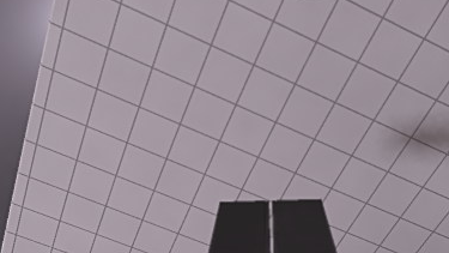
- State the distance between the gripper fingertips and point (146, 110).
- 8.0 centimetres
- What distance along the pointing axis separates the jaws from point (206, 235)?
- 5.3 centimetres
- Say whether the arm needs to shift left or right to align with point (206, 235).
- Left
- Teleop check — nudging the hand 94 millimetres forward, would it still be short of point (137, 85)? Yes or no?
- No
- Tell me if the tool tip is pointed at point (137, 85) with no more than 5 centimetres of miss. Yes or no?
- No
